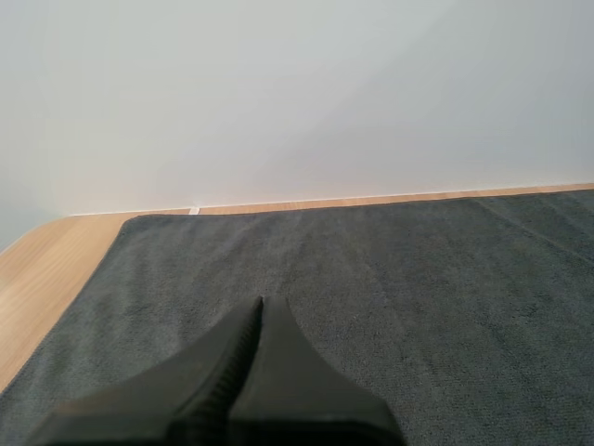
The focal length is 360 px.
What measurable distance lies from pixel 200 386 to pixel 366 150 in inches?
16.84

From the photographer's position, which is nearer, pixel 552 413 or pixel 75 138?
pixel 552 413

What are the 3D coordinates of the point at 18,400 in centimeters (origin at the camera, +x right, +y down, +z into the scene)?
(-20.1, 12.6, 25.3)

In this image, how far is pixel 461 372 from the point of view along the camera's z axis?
24.7 centimetres

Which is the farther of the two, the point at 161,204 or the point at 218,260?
the point at 161,204

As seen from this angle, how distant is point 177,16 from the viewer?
37.5 cm

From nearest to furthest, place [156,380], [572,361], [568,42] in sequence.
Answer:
[156,380] < [572,361] < [568,42]

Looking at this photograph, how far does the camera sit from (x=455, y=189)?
19.39 inches

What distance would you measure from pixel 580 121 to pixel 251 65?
0.409 meters

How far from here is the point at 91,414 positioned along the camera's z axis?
1.94 inches

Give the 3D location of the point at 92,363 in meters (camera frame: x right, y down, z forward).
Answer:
(-0.163, 0.110, 0.275)

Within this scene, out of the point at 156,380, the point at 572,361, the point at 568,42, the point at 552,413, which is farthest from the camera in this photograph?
the point at 568,42

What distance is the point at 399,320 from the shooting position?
11.52 inches

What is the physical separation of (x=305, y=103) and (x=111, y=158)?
258mm

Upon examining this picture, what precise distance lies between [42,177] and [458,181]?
1.821ft

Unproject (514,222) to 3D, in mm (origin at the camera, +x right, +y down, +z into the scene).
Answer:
(243, 2, 413)

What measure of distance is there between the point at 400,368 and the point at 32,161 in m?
0.499

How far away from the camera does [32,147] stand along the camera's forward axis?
44.9 centimetres

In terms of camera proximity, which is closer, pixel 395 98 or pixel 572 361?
pixel 572 361

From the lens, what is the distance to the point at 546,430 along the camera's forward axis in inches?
8.21

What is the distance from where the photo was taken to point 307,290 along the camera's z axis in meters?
0.330

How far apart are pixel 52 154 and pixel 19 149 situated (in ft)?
0.126

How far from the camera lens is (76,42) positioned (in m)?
0.386
